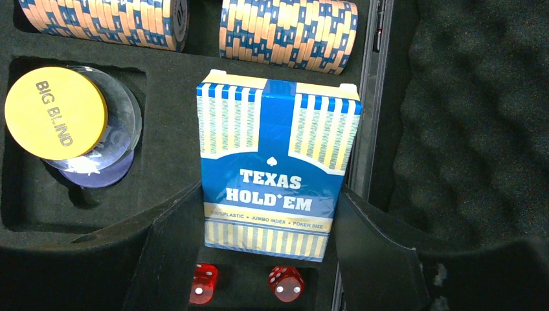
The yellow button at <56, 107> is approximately 48 mm in width.
